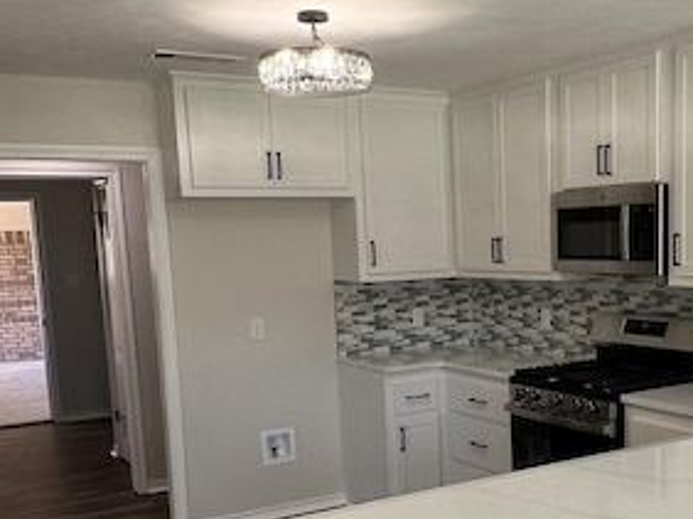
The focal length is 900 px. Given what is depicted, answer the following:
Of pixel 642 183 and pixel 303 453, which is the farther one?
pixel 303 453

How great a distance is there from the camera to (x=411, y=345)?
5304mm

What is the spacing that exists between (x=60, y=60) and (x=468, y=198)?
2.01 metres

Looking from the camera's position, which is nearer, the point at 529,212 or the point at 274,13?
the point at 274,13

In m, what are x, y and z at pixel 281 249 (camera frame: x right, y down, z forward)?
(-0.34, -0.04, 5.08)

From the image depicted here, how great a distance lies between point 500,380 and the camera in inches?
167

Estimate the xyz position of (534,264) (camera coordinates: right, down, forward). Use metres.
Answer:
(0.92, 0.02, 4.34)

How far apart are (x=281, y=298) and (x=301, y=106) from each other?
106 centimetres

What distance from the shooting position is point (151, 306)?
233 inches

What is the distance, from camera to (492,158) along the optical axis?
4.61 m

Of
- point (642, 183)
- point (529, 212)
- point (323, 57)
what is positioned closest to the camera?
point (323, 57)

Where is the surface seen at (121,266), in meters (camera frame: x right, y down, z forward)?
(-1.38, 0.07, 6.00)

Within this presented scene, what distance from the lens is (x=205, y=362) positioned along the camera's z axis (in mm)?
4903

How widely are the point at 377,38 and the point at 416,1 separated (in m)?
0.55

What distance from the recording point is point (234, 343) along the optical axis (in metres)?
4.98

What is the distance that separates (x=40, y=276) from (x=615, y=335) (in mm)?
5940

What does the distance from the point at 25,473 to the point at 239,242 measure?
2.88m

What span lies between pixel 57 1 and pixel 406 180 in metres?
2.18

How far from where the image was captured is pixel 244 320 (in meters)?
5.00

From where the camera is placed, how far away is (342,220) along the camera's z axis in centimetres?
502

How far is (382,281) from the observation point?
5.07 metres

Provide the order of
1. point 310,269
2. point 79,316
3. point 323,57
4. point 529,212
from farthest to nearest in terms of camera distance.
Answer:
point 79,316 > point 310,269 > point 529,212 > point 323,57

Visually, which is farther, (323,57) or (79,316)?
(79,316)
